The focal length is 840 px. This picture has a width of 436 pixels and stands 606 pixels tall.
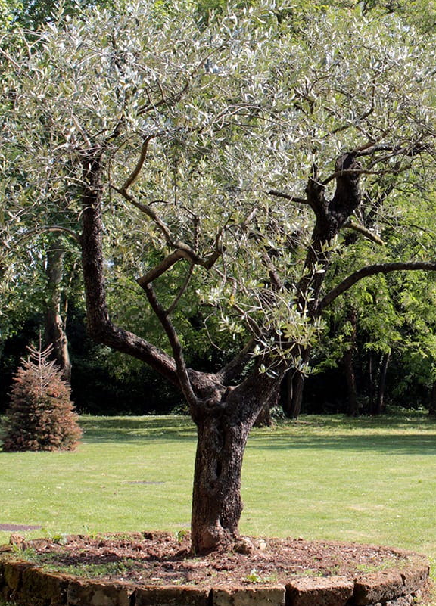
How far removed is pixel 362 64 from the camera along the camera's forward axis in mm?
8200

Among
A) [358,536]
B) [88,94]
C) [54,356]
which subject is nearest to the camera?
[88,94]

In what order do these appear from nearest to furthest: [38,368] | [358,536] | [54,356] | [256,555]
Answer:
[256,555]
[358,536]
[38,368]
[54,356]

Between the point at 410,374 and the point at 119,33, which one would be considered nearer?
the point at 119,33

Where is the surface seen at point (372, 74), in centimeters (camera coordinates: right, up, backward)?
(148, 219, -802)

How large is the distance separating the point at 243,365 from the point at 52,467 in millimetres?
10123

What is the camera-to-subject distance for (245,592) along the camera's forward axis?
6.34 meters

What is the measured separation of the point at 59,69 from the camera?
627 cm

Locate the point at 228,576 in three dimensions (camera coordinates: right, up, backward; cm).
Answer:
(9, -219, -675)

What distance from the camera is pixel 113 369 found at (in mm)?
32067

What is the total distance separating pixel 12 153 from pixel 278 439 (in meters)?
18.8

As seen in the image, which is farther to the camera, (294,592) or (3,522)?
(3,522)

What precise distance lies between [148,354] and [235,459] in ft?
4.03

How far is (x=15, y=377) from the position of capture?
2114 cm

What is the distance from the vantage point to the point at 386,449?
70.8 feet

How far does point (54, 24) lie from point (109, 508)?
7.53 m

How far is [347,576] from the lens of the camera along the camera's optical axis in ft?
22.4

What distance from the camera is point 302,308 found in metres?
7.53

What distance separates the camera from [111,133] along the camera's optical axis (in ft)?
20.8

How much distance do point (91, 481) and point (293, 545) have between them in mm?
7781

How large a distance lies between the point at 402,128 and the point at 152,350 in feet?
10.4

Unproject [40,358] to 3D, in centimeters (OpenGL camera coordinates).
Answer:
(-418, -132, -1978)

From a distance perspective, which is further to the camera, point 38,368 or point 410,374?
point 410,374
